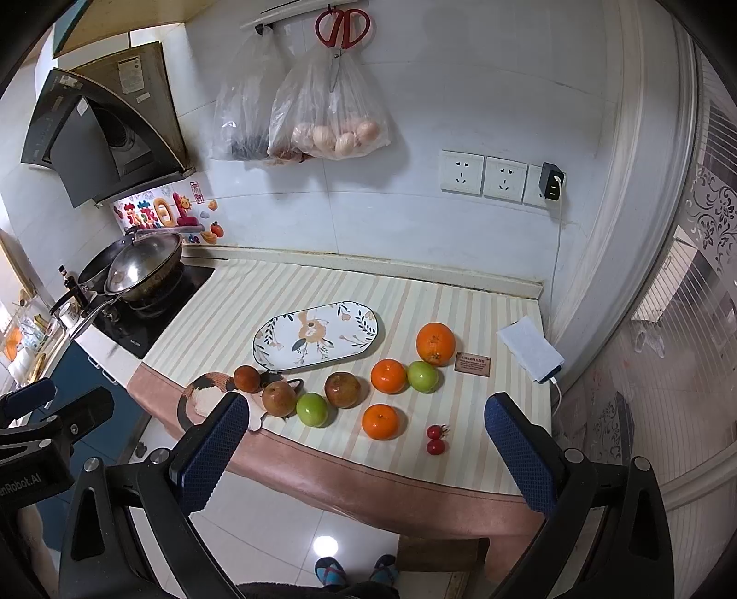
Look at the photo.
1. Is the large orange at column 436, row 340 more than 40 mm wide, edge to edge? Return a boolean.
True
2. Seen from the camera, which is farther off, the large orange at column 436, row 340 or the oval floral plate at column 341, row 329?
oval floral plate
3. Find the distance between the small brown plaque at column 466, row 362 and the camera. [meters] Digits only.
0.550
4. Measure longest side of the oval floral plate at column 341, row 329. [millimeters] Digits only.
279
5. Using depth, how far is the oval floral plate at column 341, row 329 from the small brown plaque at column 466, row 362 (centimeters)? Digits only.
27.9
